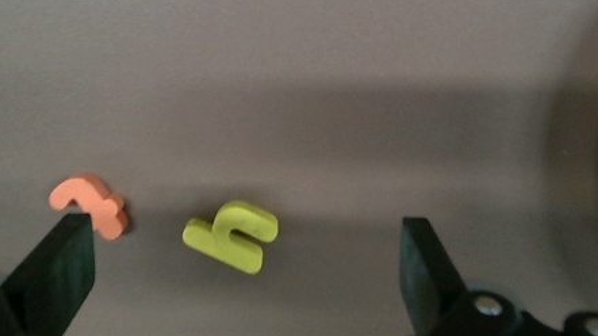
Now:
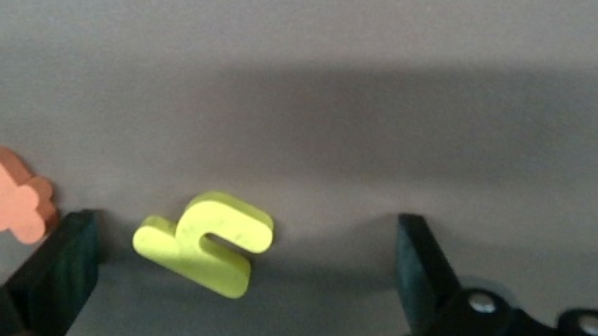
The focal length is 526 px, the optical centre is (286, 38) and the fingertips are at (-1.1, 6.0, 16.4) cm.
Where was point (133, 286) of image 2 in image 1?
[182, 268]
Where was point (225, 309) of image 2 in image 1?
[248, 281]
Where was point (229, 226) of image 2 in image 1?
[248, 224]
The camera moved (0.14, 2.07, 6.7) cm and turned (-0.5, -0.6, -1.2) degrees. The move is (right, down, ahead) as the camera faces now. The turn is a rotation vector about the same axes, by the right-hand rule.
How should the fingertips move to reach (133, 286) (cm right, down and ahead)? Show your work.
Same point in image 1: (182, 268)
Lens distortion: small
Corrected for the turn = (182, 268) rotated by (0.5, 0.6, 1.2) degrees = (183, 260)
Disparity in x = 183 - 133 = 50 px
Pixels from centre = 183 - 286 = -103 px
Depth = (focal length · move right - pixels from centre · move ahead) / disparity = (526 · 0.14 - (-103) · 6.7) / 50 = (73.64 - (-690.1)) / 50 = 763.74 / 50 = 15.3 cm
Right of the camera = (x - centre x) · depth / focal length = (133 - 286) · 15.3 / 526 = -4.5 cm
Down from the camera = (y - centre y) · depth / focal length = (286 - 38) · 15.3 / 526 = 7.2 cm
From the fingertips = (right, down, depth) - fingertips = (-4.5, 7.2, 15.3) - (-1.1, 6.0, 16.4) = (-3.4, 1.2, -1.1) cm
Between the fingers? maybe
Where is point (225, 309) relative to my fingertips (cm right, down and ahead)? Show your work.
Same point in image 1: (248, 281)
Lens distortion: small
Corrected for the turn = (248, 281) rotated by (0.5, 0.6, 1.2) degrees = (249, 274)
Disparity in y = 274 - 309 = -35 px
Pixels from centre = 274 - 38 = 236 px
Depth = (focal length · move down - pixels from centre · move ahead) / disparity = (526 · 2.07 - 236 · 6.7) / (-35) = (1088.82 - 1581.2) / (-35) = -492.38 / (-35) = 14.1 cm
Right of the camera = (x - centre x) · depth / focal length = (225 - 286) · 14.1 / 526 = -1.6 cm
Down from the camera = (y - centre y) · depth / focal length = (309 - 38) · 14.1 / 526 = 7.3 cm
From the fingertips = (right, down, depth) - fingertips = (-1.6, 7.3, 14.1) - (-1.1, 6.0, 16.4) = (-0.5, 1.3, -2.3) cm
Between the fingers? maybe
